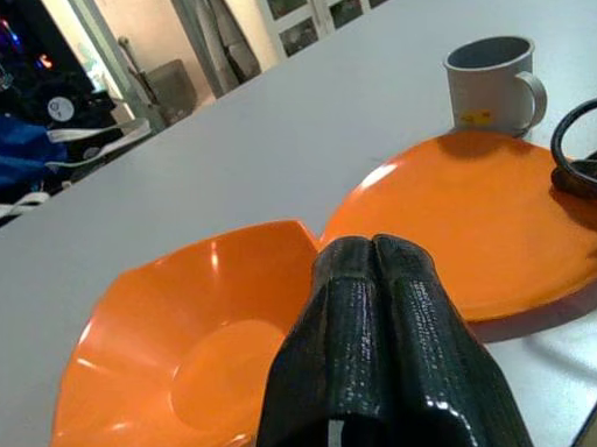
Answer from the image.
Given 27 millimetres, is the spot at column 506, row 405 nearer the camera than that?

nope

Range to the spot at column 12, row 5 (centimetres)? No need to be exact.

106 centimetres

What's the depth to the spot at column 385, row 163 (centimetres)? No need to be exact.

47 centimetres

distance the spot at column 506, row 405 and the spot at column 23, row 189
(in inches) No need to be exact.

37 inches

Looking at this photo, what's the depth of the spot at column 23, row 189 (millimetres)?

857 millimetres

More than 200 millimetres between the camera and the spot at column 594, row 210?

yep

